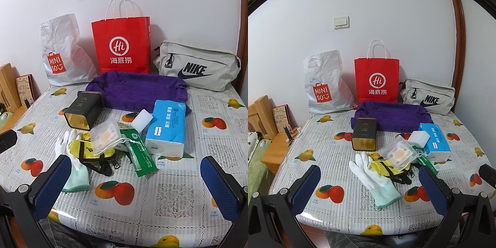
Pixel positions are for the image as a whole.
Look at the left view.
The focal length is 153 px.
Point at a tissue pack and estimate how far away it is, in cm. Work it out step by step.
Pixel: (166, 129)
Opposite edges: (148, 126), (184, 130)
Span in the image = √((184 − 148)² + (130 − 126)²) = 36 px
True span ≈ 8.5 cm
Depth = focal length × true span ÷ span in the image = 153 × 8.5 ÷ 36 = 36.1 cm
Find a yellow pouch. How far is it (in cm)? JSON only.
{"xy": [83, 149], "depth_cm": 33.0}
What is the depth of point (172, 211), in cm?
24.1
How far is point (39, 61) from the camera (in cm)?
78.5
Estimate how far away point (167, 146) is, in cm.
33.0
